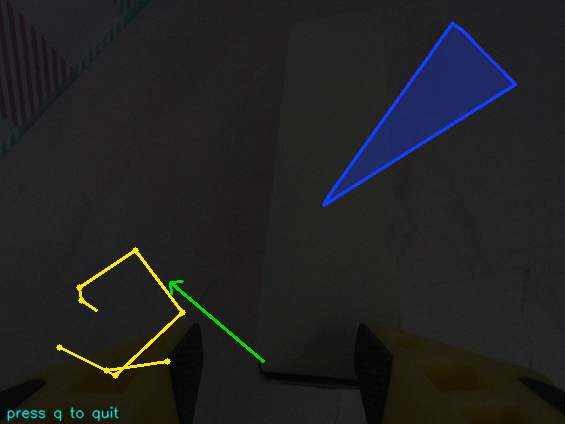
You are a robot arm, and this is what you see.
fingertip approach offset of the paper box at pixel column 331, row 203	4 cm
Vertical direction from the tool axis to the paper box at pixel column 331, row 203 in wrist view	up
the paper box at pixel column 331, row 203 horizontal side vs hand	right
